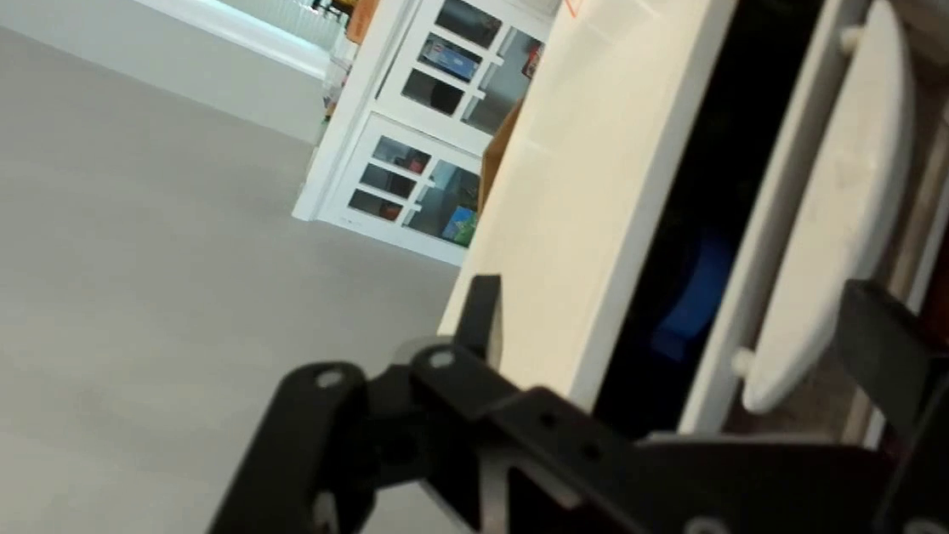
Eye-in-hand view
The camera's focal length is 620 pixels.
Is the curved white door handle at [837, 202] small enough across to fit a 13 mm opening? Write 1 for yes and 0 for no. 0
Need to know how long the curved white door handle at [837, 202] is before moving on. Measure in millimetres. 121 mm
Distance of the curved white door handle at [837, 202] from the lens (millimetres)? 188 mm
